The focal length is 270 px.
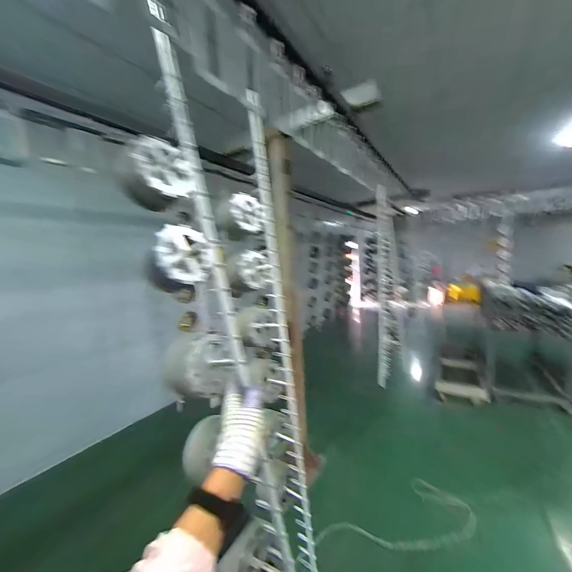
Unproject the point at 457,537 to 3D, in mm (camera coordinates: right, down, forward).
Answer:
(1005, 1472, 1563)

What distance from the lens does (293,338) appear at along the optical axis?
1.865 meters

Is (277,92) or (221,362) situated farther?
(277,92)

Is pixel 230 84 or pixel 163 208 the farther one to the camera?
pixel 230 84

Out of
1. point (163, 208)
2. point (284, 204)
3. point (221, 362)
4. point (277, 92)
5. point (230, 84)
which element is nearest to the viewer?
point (221, 362)

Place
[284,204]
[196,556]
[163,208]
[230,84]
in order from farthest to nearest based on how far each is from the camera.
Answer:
1. [284,204]
2. [230,84]
3. [163,208]
4. [196,556]

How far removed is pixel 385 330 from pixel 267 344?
1.599 meters

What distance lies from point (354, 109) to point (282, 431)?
1.720 metres

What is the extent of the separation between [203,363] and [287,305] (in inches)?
59.04

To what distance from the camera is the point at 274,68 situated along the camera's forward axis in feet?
2.948

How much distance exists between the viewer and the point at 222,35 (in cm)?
71.2

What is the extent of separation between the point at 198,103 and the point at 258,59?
0.761ft

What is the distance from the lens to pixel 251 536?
1.771 feet

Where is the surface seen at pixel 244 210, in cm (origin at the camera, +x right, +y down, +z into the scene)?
(-13.2, -24.1, 84.6)

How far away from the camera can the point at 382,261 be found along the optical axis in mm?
2213

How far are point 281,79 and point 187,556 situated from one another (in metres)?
1.222

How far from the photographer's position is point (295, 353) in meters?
1.866

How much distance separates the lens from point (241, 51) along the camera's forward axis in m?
0.764

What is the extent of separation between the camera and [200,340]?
1.754 feet

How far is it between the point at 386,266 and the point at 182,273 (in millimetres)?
1988

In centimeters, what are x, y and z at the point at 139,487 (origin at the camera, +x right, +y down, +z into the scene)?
(-103.6, 141.8, 188.2)

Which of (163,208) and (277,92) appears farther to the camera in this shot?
(277,92)

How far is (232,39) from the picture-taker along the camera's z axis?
28.99 inches
